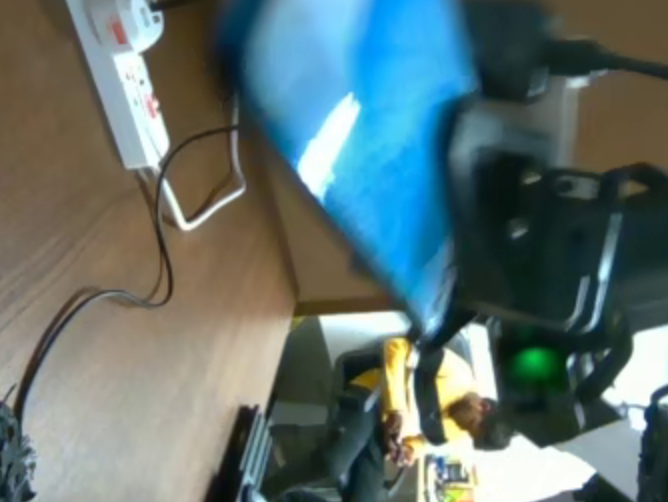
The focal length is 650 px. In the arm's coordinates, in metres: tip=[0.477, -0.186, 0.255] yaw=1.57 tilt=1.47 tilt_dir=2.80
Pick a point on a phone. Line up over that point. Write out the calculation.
Phone: pixel (345, 53)
Going straight down, the gripper lands: left of the picture
Gap right in the picture ≈ -0.020 m, ignoring height (the point only appears right of the landing spot because of the viewpoint)
Gap up in the picture ≈ 0.071 m
Picture right, in the arm's axes = (cos(yaw), sin(yaw)) = (cos(1.57), sin(1.57)) = (0.001, 1.000)
Picture up, in the arm's axes = (-sin(yaw), cos(yaw)) = (-1.000, 0.001)
Move = gap right × picture right + gap up × picture up = -0.020 × (0.001, 1.000) + 0.071 × (-1.000, 0.001) = (-0.071, -0.020) m
Target = tip + move = (0.477, -0.186) + (-0.071, -0.020) = (0.406, -0.206) m
Length of the move = √((-0.071)² + (-0.020)²) = 0.074 m
Lined up before the move (within 0.02 m)? 0.074 ≥ 0.02, so no
